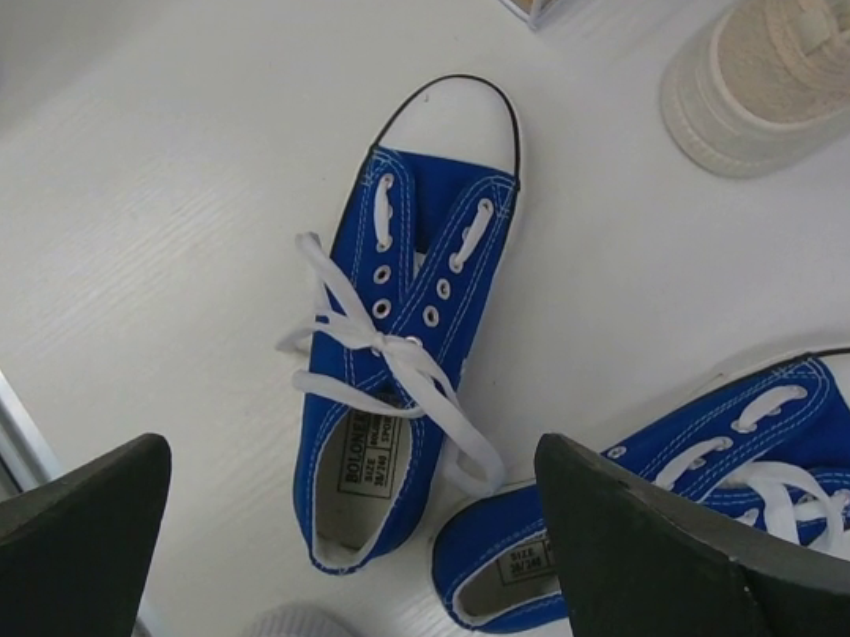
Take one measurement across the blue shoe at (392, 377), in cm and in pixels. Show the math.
True span ≈ 22.2 cm
Endpoints: (384, 553), (407, 100)
Apparent span = √((407 - 384)² + (553 - 100)²) = 454 px
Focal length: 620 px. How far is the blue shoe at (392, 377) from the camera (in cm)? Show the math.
Depth = focal length · true span / apparent span = 620 · 22.2 / 454 = 30.3 cm
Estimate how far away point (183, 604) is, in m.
0.330
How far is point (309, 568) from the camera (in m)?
0.325
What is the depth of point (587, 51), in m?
0.343
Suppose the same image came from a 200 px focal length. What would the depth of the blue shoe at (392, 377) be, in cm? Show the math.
Depth = focal length · true span / apparent span = 200 · 22.2 / 454 = 9.8 cm
